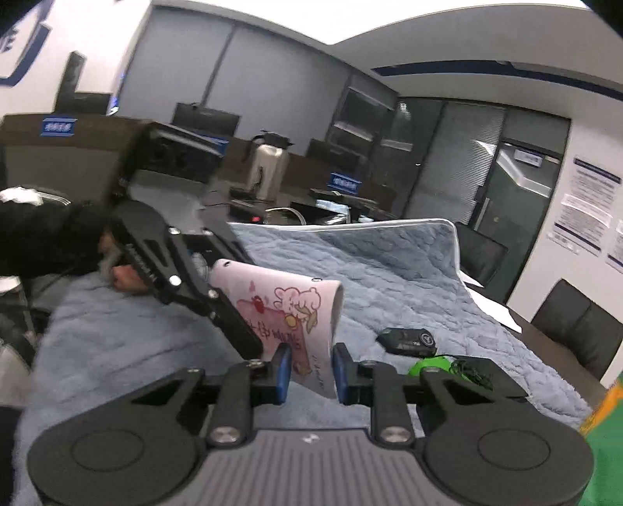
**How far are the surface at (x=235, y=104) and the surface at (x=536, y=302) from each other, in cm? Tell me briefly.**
Roughly 422.1 cm.

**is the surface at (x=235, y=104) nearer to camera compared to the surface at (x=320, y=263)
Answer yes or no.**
No

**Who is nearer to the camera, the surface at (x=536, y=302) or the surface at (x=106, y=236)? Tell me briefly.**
The surface at (x=106, y=236).

